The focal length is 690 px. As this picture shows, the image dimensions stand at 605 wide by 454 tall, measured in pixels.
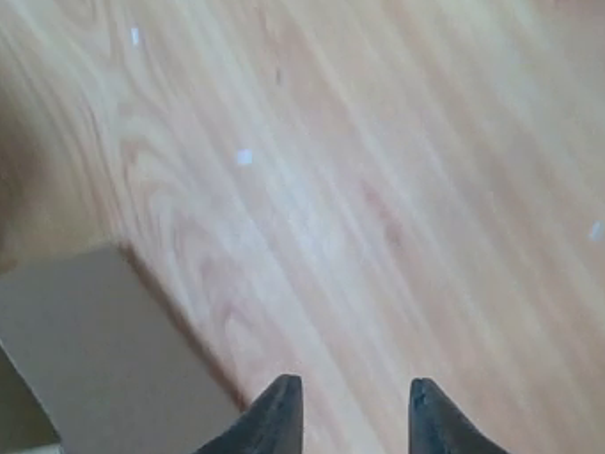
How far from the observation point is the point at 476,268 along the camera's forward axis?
231 mm

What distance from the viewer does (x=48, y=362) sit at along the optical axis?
221mm

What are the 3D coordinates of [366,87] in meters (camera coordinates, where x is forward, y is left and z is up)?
(0.246, -0.023, 0.048)

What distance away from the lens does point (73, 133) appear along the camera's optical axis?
0.282 meters

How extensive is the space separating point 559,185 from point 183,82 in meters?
0.142

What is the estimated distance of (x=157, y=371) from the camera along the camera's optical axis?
24.4 centimetres

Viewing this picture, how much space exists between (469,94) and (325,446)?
0.133 m

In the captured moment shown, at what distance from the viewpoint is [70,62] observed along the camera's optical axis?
0.284 m

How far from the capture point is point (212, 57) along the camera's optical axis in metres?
0.265

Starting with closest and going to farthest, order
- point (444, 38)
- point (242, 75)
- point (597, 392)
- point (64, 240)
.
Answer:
point (597, 392) < point (444, 38) < point (242, 75) < point (64, 240)

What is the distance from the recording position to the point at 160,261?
26.8 cm

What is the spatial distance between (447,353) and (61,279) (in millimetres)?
136

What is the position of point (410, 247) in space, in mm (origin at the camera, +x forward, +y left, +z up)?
(238, -38, -7)

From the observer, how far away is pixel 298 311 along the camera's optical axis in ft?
0.819

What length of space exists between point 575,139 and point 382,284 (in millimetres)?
81

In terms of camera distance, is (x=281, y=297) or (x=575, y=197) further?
(x=281, y=297)

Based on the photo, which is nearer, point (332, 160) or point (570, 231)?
point (570, 231)

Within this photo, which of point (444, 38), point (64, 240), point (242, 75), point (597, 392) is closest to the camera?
point (597, 392)

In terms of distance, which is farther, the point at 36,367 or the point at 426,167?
the point at 426,167

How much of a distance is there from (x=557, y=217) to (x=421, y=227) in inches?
1.80

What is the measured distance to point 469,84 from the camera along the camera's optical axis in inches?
9.26

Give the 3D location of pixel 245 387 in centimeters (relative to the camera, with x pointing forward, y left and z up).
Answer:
(25.5, 2.1, -6.0)

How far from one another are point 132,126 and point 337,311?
107 millimetres
